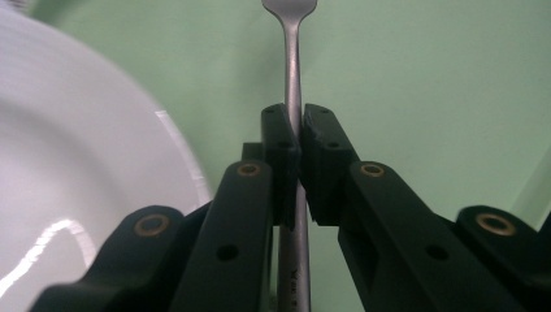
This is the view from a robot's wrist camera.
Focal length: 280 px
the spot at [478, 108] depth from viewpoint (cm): 18.1
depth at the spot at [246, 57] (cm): 15.3
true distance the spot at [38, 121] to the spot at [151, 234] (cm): 8.8
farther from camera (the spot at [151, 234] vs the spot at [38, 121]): spot at [38, 121]
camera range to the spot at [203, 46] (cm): 14.9
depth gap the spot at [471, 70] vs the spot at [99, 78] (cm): 7.5
